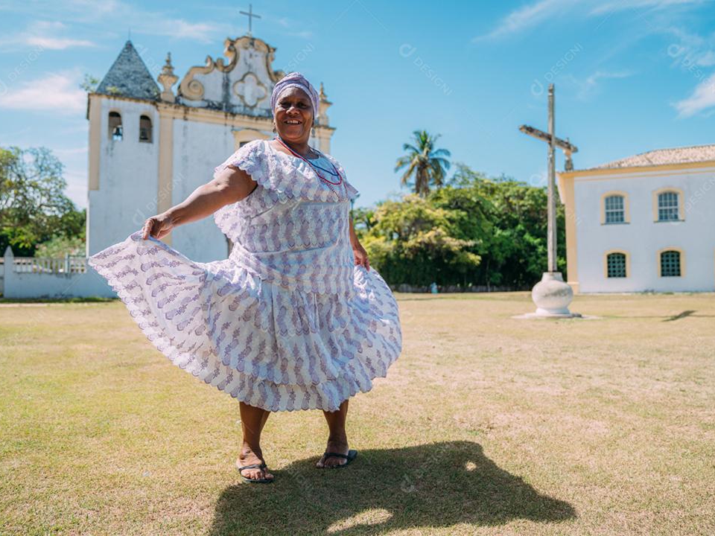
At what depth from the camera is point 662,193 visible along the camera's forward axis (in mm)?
23176

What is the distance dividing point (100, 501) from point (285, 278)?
118cm

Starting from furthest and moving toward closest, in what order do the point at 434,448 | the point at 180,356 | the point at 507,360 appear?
the point at 507,360 > the point at 434,448 > the point at 180,356

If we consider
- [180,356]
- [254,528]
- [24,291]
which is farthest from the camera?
[24,291]

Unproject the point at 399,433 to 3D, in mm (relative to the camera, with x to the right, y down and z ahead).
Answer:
(248, 978, 3030)

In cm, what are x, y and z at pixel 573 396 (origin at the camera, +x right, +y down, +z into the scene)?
(160, 95, 380)

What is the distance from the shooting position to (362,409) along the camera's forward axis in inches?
141

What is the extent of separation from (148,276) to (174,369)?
2.82 metres

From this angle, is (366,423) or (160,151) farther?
(160,151)

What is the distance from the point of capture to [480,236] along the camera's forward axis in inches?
1222

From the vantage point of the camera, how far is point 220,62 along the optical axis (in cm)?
2131

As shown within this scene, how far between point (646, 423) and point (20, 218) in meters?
25.1

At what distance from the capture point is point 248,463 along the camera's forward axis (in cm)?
239

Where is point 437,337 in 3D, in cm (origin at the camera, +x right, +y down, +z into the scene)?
(116, 101, 744)

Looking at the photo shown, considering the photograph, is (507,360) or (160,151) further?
(160,151)

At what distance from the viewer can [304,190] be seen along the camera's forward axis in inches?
93.3

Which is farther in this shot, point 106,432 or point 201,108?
point 201,108

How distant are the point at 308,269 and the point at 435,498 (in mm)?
1127

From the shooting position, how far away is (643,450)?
264 cm

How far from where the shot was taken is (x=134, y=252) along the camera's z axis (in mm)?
2251

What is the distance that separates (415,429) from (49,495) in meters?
1.90

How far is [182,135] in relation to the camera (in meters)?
20.3

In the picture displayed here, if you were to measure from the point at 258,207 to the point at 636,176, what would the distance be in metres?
24.9
